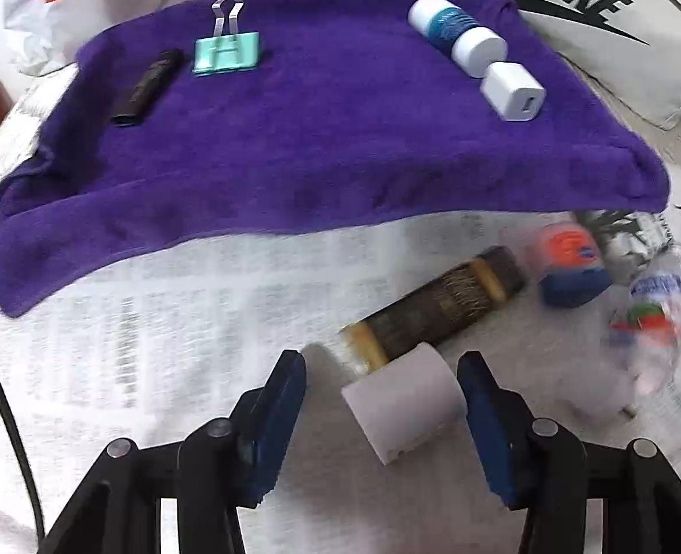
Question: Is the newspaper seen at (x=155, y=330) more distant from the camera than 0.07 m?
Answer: Yes

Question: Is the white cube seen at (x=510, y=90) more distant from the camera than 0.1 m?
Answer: Yes

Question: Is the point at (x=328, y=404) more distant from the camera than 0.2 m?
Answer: No

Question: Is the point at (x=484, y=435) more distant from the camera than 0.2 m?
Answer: No

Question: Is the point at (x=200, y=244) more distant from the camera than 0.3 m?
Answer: No

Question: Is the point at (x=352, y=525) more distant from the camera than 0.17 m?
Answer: No

